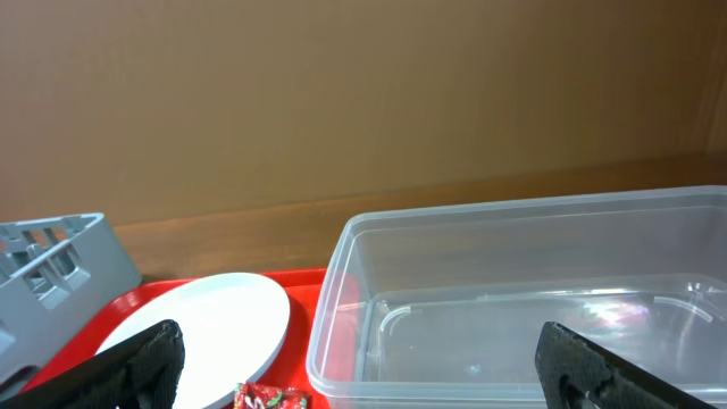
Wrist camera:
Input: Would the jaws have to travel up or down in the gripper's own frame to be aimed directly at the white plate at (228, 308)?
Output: Down
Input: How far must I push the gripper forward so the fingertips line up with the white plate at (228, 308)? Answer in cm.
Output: 24.0 centimetres
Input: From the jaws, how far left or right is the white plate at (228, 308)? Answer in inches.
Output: Left by 5.6 inches
